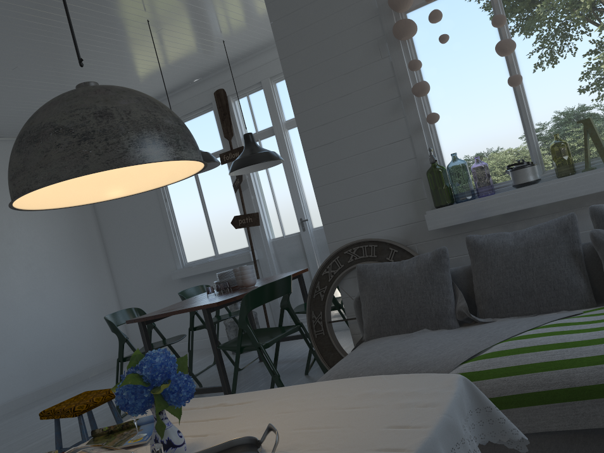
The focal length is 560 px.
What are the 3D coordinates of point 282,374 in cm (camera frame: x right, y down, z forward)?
(-19, 145, 545)

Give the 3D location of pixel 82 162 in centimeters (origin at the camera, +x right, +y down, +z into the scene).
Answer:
(-58, -17, 147)

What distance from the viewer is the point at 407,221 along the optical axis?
4050 mm

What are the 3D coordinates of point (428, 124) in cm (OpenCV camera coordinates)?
(88, -71, 392)

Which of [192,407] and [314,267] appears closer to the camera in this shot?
[192,407]

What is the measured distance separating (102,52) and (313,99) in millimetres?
2900

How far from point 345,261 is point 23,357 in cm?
544

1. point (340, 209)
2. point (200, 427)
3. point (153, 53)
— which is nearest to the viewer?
point (200, 427)

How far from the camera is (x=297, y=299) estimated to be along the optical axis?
7429 millimetres

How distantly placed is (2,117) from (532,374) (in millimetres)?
7083

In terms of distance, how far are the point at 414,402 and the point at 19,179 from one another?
1.31 metres

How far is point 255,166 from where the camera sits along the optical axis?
6.68 metres

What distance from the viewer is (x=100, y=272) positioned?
350 inches

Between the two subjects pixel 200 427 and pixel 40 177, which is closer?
pixel 40 177

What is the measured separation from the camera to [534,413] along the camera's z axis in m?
2.34

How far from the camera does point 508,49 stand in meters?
3.44

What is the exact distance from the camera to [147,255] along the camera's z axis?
861 centimetres

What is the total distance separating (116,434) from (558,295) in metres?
2.32

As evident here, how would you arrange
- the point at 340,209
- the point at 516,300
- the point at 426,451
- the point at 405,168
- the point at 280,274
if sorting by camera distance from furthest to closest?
1. the point at 280,274
2. the point at 340,209
3. the point at 405,168
4. the point at 516,300
5. the point at 426,451

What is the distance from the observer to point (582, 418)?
225cm

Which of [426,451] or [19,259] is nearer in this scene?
[426,451]

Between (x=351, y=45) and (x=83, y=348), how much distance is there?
20.9 feet

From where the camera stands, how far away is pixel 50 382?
7.76m
